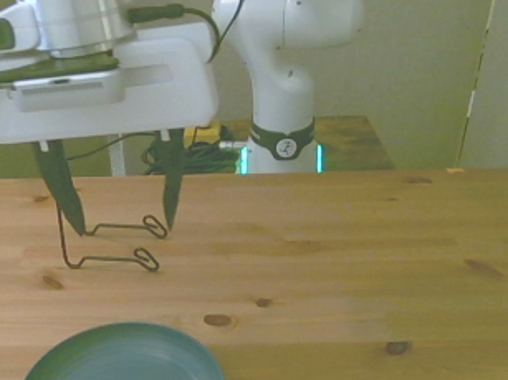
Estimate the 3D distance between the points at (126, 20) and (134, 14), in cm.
1.0
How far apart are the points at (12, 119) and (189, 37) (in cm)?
16.9
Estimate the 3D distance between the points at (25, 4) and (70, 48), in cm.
4.6
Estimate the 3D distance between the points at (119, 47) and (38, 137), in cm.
11.5
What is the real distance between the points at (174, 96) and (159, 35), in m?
0.049
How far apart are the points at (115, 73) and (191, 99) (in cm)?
6.5
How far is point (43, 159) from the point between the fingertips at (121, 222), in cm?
9.2
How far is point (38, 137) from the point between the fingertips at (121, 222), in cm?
10.9
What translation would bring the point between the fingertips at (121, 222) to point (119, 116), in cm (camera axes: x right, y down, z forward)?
0.6, -8.8, -7.1
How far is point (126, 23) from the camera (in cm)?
50.6
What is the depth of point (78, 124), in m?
0.548
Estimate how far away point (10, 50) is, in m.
0.511
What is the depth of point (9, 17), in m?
0.496
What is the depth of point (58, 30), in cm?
48.6
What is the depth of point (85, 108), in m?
0.540
